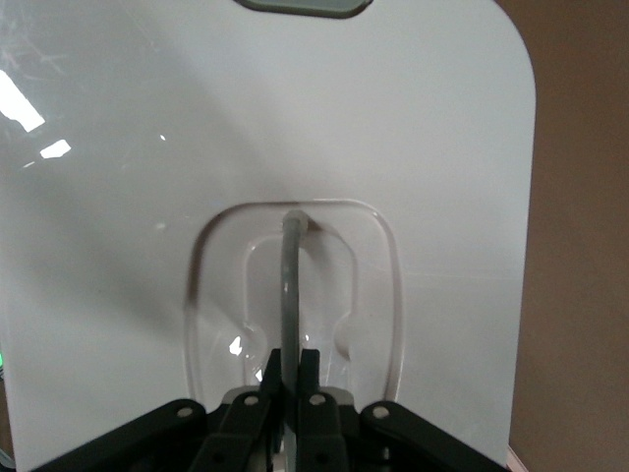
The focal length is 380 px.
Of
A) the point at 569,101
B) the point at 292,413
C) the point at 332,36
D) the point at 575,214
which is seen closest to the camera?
the point at 292,413

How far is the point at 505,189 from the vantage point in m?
0.174

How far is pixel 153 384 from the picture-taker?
16.1cm

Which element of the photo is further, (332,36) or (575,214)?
(575,214)

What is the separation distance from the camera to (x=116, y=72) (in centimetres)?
14.2

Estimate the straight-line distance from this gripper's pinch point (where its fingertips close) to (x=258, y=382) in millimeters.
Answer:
16

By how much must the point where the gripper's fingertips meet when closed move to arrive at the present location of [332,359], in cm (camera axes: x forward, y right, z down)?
(0.9, 1.7, -0.8)

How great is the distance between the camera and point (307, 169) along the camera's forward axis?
15.9 centimetres

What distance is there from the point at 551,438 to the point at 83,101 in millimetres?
702

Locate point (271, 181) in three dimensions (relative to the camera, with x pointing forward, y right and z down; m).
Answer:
(0.158, -0.019, -0.024)

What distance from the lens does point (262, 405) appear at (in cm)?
11.6

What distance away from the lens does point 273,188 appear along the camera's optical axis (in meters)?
0.159

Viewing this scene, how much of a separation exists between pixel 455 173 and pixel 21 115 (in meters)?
0.175

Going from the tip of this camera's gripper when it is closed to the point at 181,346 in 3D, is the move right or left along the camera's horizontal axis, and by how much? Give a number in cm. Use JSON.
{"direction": "left", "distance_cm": 4.8}

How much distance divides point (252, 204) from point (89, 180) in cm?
6.3

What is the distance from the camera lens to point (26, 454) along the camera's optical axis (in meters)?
0.153

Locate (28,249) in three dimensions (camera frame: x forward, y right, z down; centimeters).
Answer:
(15.3, -11.7, 0.4)

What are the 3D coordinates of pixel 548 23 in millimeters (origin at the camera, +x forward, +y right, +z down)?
(408, 250, -234)

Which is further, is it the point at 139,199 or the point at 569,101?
the point at 569,101

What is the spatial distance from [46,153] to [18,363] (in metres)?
0.085

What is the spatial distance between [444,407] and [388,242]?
0.089 m

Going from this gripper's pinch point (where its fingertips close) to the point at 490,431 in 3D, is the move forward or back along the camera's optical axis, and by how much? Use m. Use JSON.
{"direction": "forward", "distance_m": 0.031}

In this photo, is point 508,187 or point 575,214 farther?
point 575,214

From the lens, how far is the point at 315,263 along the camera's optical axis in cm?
16.6

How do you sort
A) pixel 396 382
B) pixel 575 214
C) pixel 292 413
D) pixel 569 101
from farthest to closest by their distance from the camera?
pixel 575 214
pixel 569 101
pixel 396 382
pixel 292 413

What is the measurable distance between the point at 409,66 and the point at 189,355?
6.08 inches

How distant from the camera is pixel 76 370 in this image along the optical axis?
0.514 ft
